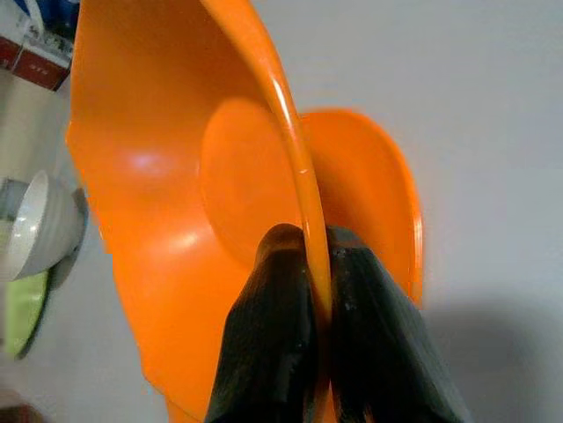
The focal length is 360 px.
Tell me how much more distant pixel (201, 226) is than pixel (341, 288). Answer in cm. Format: JSON

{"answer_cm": 12.5}

So how much further back is the orange bowl at (177, 176) than pixel (343, 251), then, in cm? Format: JSON

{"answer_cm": 11.3}

Which lies at the greater depth: pixel (520, 310) or pixel (164, 264)? Format: JSON

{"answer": "pixel (164, 264)"}

Depth reading at pixel (179, 156), in cm? Format: JSON

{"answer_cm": 18.1}

depth from camera for pixel (122, 211)
Answer in cm. Format: JSON

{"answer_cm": 19.3}

Say how far the orange bowl at (177, 176) is from pixel (122, 211). Answer in cm. Format: JSON

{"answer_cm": 3.7}

How far apart are pixel (179, 156) and pixel (201, 226) in real space, point to point, in cm? Format: JSON

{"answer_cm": 3.9}

